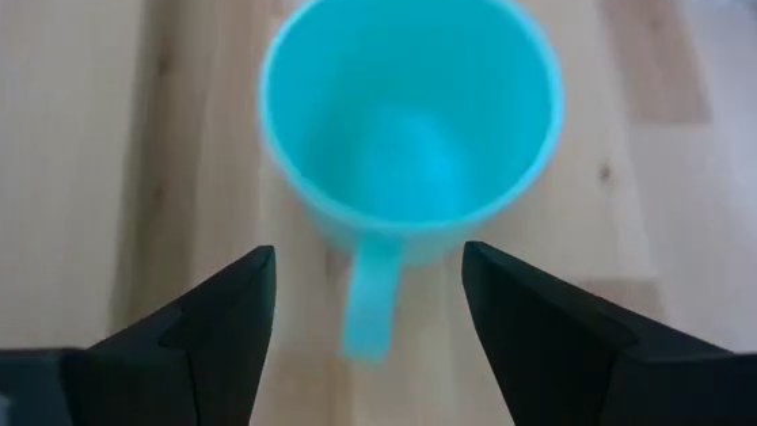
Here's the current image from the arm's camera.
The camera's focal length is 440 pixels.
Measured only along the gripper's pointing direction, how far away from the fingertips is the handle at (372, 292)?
That'd be 0.007 metres.

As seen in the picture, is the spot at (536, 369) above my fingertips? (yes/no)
No.

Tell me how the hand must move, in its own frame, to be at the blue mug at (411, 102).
Go 0.026 metres right, 0.024 metres up and 0.097 metres forward.

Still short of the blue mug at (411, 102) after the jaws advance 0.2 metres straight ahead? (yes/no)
no

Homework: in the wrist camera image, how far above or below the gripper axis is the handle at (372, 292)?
The handle at (372, 292) is 0.013 metres down.

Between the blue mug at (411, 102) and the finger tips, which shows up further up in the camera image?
The blue mug at (411, 102) is further up in the camera image.

